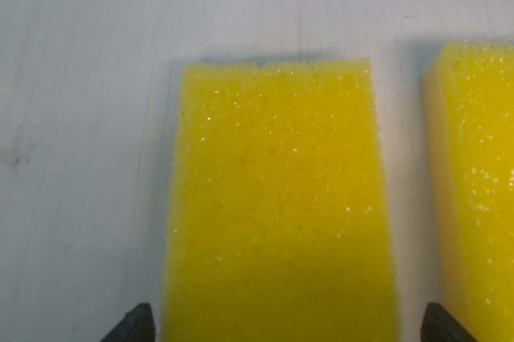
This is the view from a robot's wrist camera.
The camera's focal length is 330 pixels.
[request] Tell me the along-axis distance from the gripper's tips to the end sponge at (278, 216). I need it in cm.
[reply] 1.4 centimetres
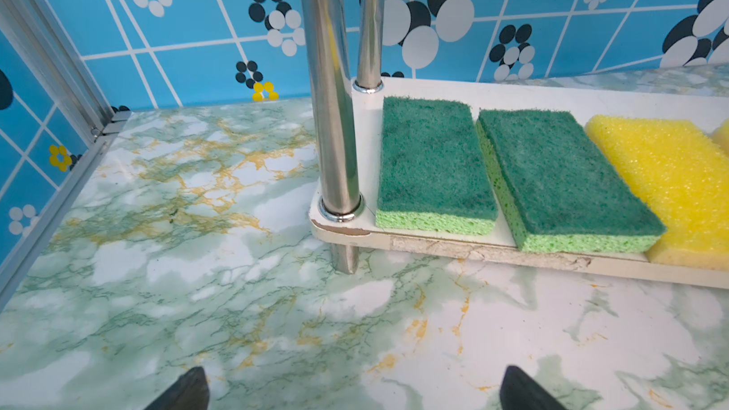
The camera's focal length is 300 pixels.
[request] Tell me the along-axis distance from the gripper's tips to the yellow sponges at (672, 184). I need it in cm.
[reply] 10.3 centimetres
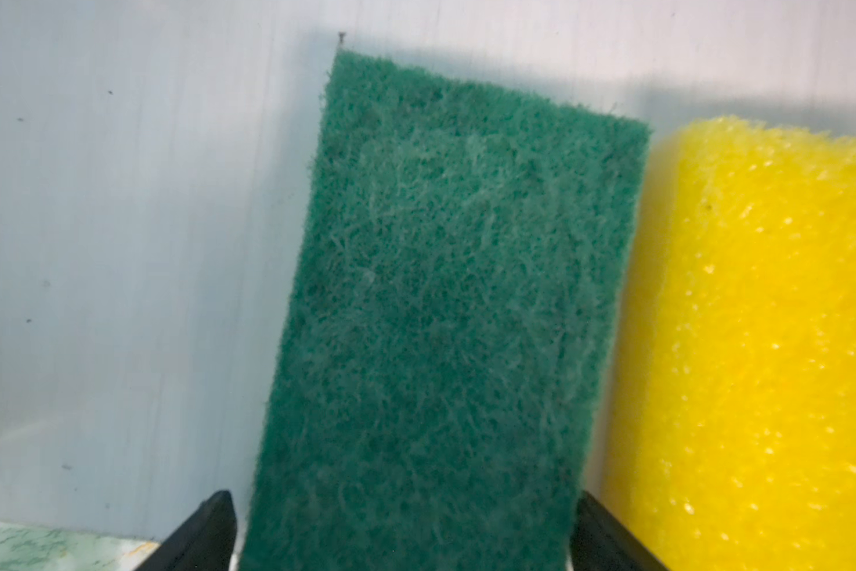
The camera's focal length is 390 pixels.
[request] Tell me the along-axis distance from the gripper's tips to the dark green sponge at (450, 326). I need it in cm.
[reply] 0.9 centimetres
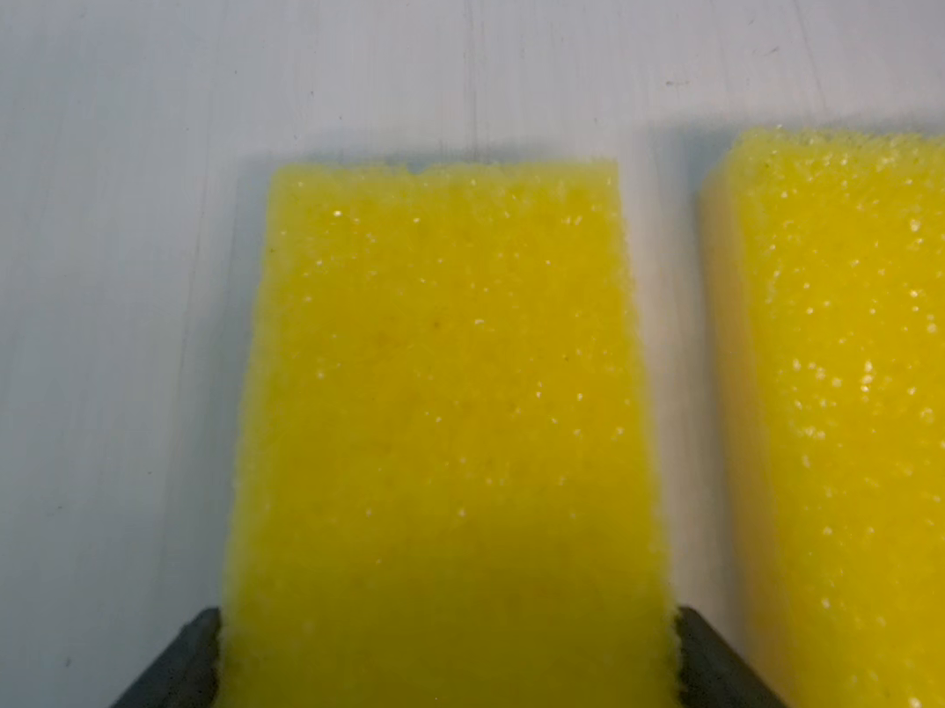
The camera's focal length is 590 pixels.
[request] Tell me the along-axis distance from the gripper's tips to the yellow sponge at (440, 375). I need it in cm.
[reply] 2.2 centimetres
